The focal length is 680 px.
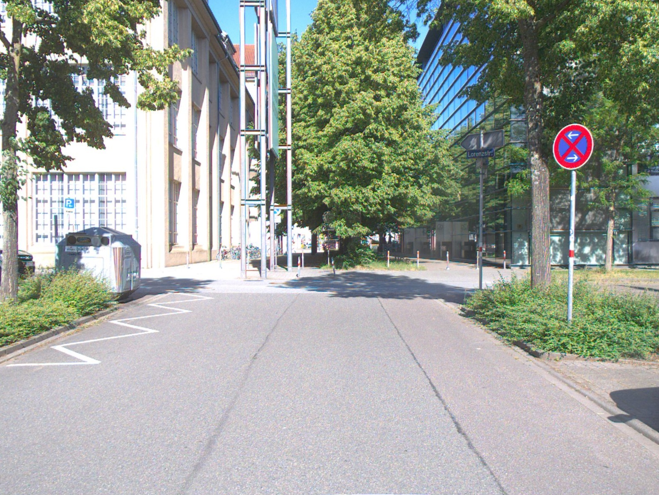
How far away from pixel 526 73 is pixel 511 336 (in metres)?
4.45

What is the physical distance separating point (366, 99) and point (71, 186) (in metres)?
16.3

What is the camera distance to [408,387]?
7.19 m

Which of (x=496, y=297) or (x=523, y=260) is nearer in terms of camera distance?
(x=496, y=297)

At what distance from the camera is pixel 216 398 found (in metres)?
6.72

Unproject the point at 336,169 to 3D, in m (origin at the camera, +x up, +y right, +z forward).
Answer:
(3.53, 0.33, 32.43)

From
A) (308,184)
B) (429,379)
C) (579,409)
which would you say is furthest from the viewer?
(308,184)

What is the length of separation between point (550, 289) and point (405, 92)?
21546 mm

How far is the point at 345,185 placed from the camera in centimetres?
3201

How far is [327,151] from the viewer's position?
107 feet

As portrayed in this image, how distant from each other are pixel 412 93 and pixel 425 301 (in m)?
20.5

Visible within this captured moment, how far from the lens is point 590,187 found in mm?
33898

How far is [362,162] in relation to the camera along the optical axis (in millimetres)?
30625

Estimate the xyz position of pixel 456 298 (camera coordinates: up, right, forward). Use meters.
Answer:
(-1.19, 3.08, 16.43)

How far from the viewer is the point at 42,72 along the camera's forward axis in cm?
1218

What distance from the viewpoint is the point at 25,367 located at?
8855mm

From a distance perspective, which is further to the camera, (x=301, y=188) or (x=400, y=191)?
(x=301, y=188)

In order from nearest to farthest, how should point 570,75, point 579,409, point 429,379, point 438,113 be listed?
point 579,409 < point 429,379 < point 570,75 < point 438,113

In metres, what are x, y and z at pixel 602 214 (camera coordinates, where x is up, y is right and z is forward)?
(1.60, 13.91, 34.36)

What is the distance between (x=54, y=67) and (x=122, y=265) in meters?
4.63

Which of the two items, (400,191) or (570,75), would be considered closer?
(570,75)

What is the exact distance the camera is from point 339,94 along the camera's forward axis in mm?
32365

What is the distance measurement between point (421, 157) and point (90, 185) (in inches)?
671
